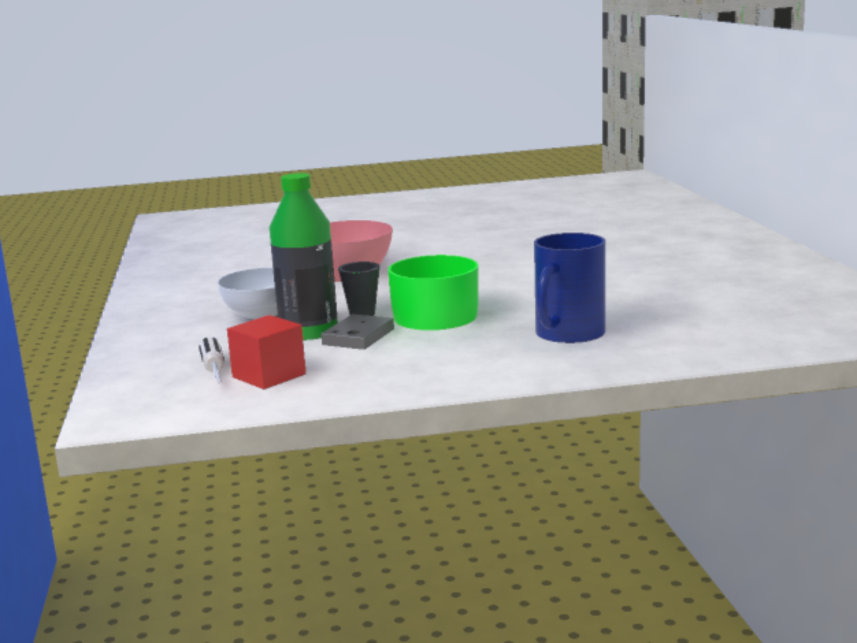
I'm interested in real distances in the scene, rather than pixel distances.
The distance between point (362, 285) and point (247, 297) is 127 millimetres.
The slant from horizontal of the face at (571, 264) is 90°.
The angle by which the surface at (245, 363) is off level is 90°.
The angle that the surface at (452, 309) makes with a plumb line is 4°.
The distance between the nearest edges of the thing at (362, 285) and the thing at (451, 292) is 12 millimetres.
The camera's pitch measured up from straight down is 72°.
